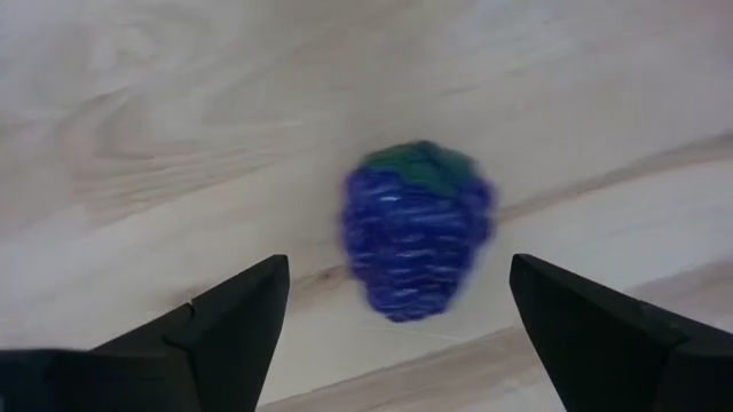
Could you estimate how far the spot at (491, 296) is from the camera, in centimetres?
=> 14.8 centimeters
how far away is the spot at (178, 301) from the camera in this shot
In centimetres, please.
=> 15.2 centimeters
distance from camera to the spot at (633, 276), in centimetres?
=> 14.6 centimeters
